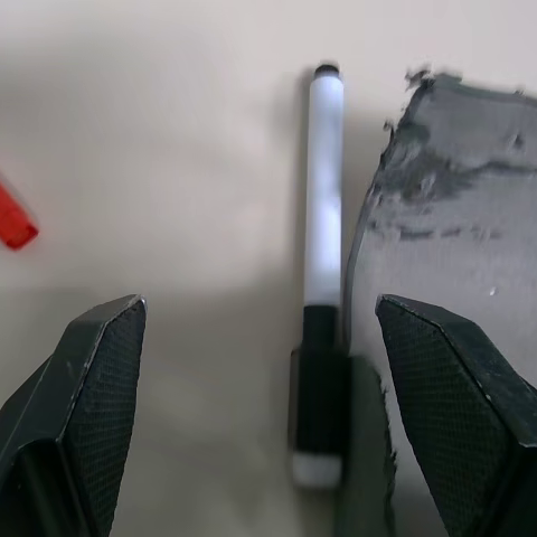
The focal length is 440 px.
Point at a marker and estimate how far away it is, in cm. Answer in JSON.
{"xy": [319, 364], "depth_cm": 11.2}
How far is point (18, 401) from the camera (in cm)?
6.4
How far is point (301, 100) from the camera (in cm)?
13.8
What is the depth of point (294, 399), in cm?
11.2
